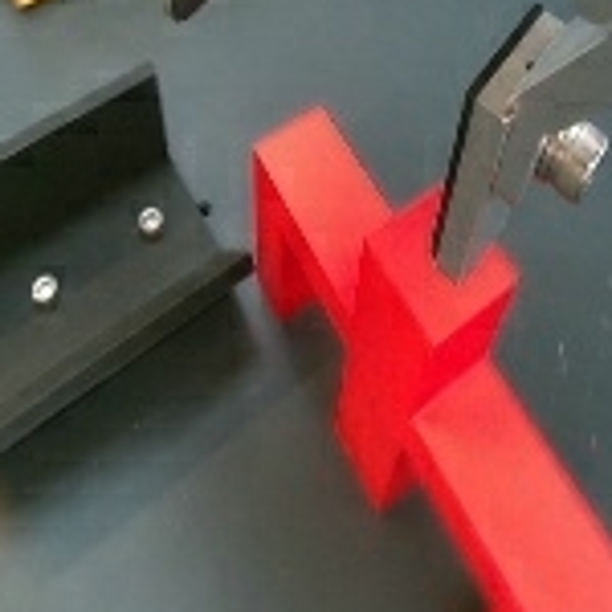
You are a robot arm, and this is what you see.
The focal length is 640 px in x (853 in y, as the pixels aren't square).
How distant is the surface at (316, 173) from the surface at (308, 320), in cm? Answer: 6.8 cm
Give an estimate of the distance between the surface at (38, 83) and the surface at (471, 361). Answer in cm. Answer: 25.6 cm
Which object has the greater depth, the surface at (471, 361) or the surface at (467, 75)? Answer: The surface at (467, 75)
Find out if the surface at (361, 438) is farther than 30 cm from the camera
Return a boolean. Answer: False
